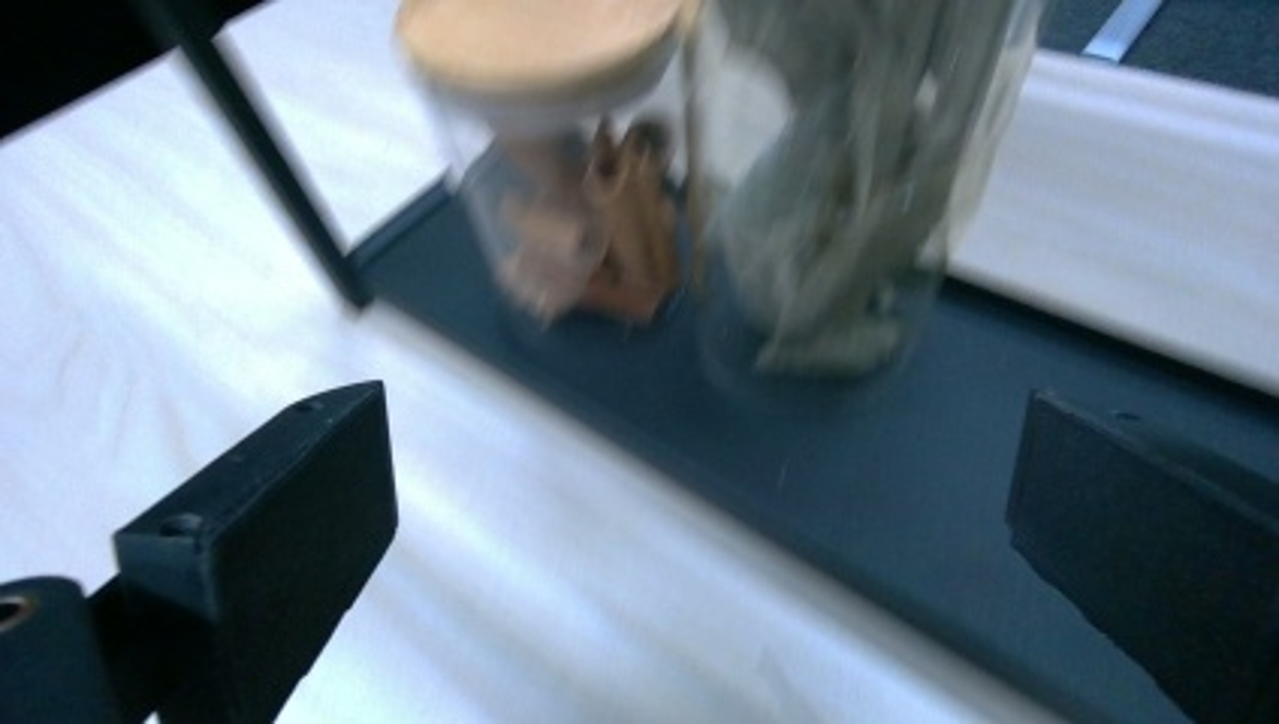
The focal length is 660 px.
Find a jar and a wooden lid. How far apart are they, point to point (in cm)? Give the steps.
Jar: pixel (858, 88), depth: about 11.8 cm
Wooden lid: pixel (496, 49), depth: about 13.7 cm
Offset in the image plane: about 7.2 cm
Depth offset = 13.7 - 11.8 = 1.9 cm
Distance = sqrt(offset in the image plane^2 + depth offset^2) = sqrt(7.2^2 + 1.9^2) = 7.4 cm
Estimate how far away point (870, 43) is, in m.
0.112
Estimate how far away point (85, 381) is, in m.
0.235
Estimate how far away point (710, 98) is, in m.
0.132
